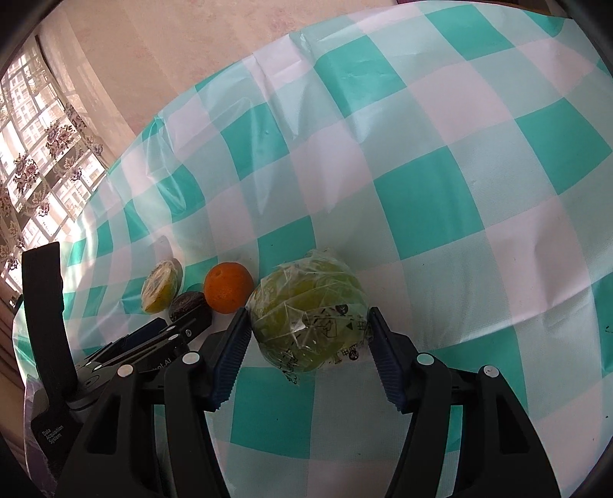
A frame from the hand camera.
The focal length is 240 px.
- Tell me the width of the wrapped green fruit located at (310,325) in the real world. Answer in centimetres. Leave out the unit.
= 5.5
- Where along the depth axis is the wrapped green fruit located at (310,325), counting from the camera? Answer in centimetres. Leave out the unit.
= 9.0
- How far apart, point to point, are the dark fruit located at (188,303) and the wrapped green fruit located at (310,325)? Answer in centimetres. Leave out the unit.
= 14.0
- From the camera, how far is the dark fruit located at (188,303)? Answer in centimetres. Leave out the unit.
= 18.2
